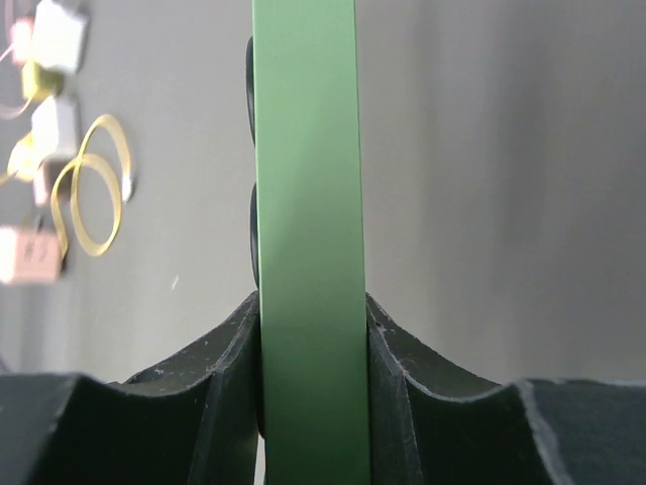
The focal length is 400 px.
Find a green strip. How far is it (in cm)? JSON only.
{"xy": [310, 224], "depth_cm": 10.5}
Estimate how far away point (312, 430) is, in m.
0.10
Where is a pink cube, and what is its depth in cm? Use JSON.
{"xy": [30, 252], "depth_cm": 45.6}
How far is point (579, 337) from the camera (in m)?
0.16
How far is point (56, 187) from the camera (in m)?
0.45
